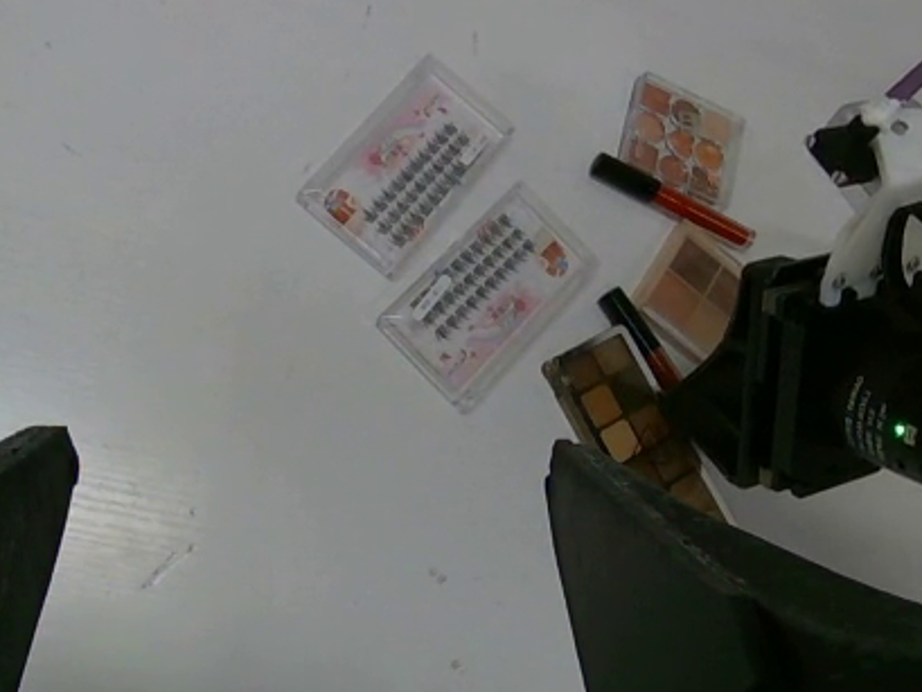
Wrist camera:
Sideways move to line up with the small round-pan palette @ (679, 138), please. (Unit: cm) For the small round-pan palette @ (679, 138): 20.2 centimetres right.
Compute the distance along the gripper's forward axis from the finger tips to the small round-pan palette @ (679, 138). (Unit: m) Approximately 0.348 metres.
